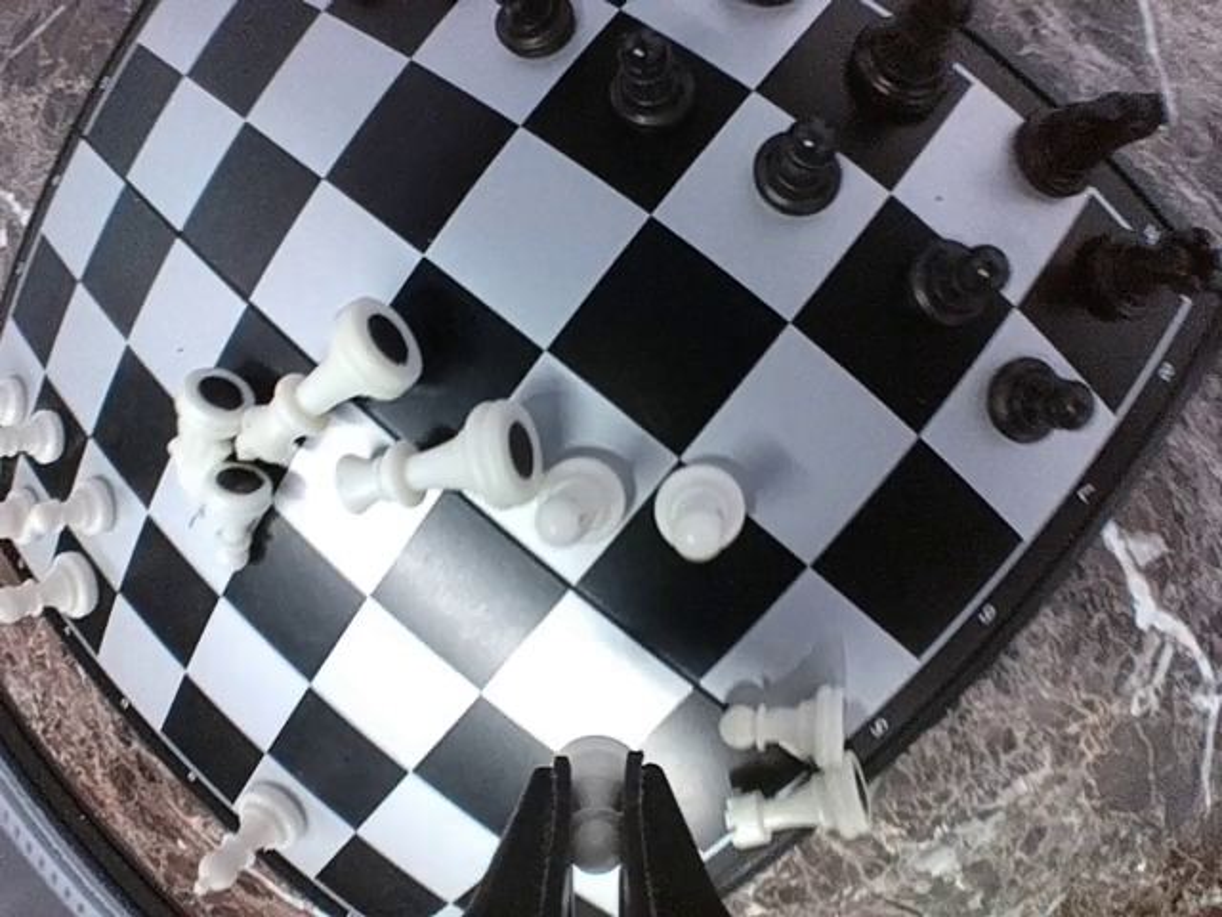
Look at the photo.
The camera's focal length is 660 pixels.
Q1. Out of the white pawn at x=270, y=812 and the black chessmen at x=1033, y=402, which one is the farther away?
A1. white pawn

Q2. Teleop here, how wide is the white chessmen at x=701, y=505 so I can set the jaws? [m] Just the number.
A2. 0.016

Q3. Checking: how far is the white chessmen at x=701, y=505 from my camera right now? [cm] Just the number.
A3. 11.1

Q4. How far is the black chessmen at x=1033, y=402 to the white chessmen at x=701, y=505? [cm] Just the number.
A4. 6.2

